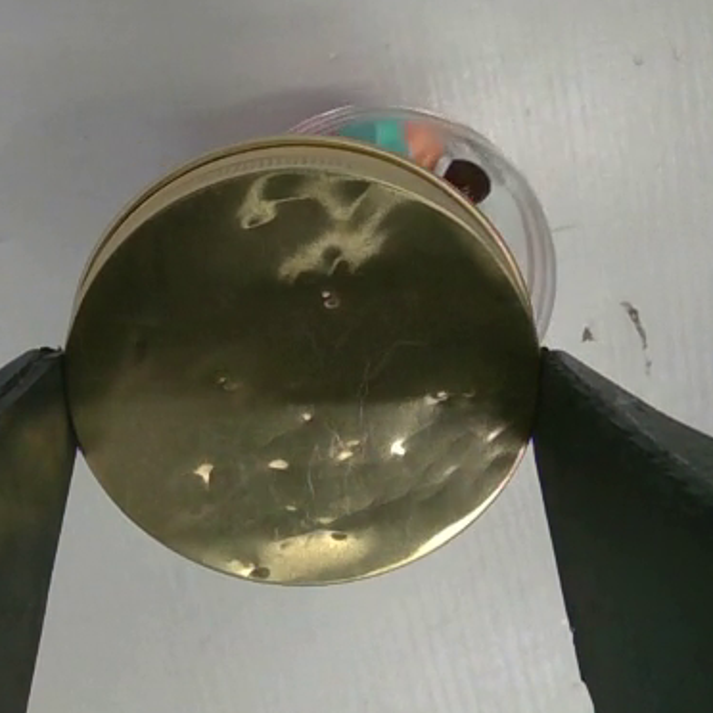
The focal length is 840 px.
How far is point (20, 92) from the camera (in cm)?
23.9
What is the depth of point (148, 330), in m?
0.132
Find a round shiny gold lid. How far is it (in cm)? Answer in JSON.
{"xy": [307, 355], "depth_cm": 13.3}
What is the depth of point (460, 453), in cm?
13.9
